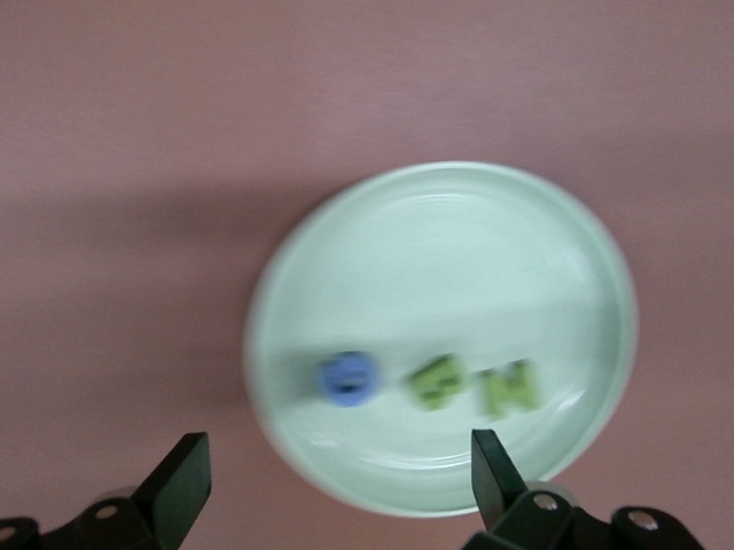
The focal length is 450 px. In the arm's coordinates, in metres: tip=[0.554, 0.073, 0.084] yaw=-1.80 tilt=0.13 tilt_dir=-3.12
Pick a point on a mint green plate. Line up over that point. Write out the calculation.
Mint green plate: at (470, 260)
Going straight down, the gripper lands at: (343, 347)
Gap right in the picture: about 0.069 m
Gap up in the picture: about 0.048 m
Picture right, in the arm's axes = (cos(yaw), sin(yaw)) = (cos(-1.80), sin(-1.80)) = (-0.227, -0.974)
Picture up, in the arm's axes = (-sin(yaw), cos(yaw)) = (0.974, -0.227)
Move = gap right * picture right + gap up * picture up = 0.069 * (-0.227, -0.974) + 0.048 * (0.974, -0.227) = (0.031, -0.078) m
Target = tip + move = (0.554, 0.073) + (0.031, -0.078) = (0.585, -0.005) m
Length of the move = sqrt(0.031^2 + (-0.078)^2) = 0.084 m
Already lined up (within 0.02 m)? 0.084 >= 0.02, so no
